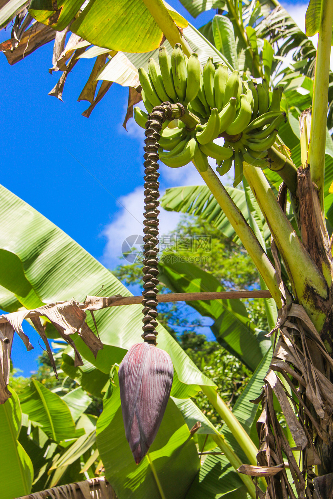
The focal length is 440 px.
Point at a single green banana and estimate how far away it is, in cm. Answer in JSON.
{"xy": [179, 72], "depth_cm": 100.1}
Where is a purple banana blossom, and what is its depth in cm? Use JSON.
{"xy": [143, 394], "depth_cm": 75.4}
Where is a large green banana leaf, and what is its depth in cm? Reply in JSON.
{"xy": [217, 310], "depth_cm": 210.6}
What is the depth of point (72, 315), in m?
1.207
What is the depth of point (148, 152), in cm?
79.8
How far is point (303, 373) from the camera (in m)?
1.012
